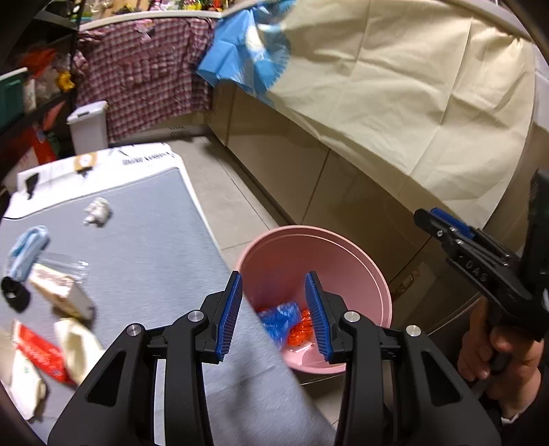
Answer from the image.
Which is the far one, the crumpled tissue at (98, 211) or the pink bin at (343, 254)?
pink bin

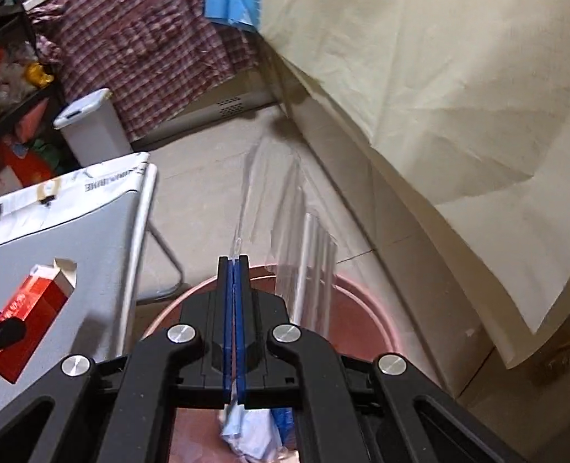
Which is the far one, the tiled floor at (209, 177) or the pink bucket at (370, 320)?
tiled floor

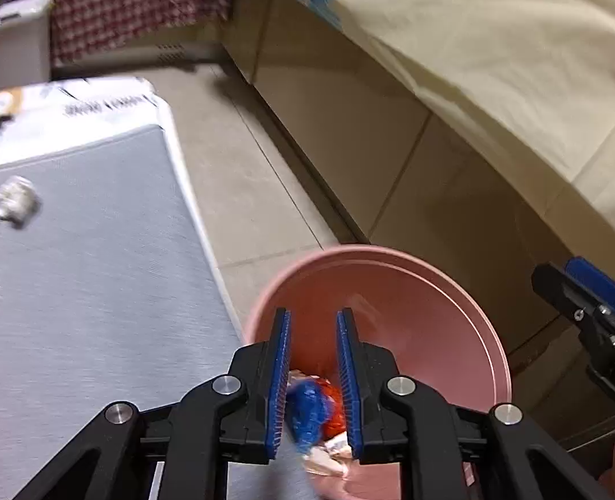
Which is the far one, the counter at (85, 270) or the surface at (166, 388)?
counter at (85, 270)

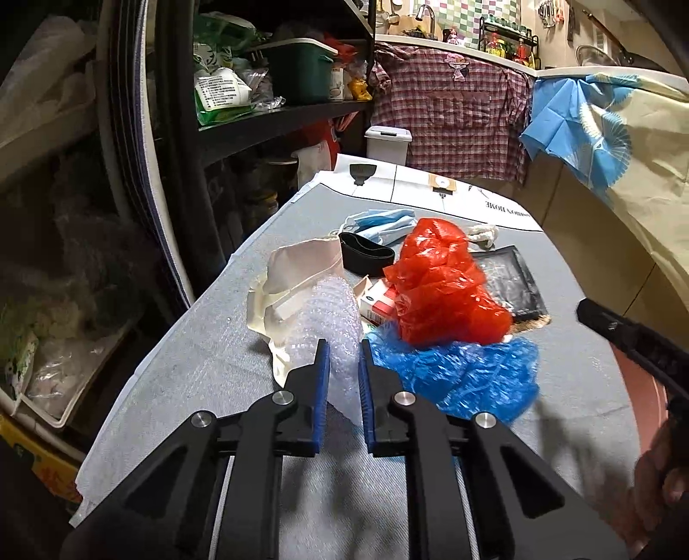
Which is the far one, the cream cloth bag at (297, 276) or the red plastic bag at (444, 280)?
cream cloth bag

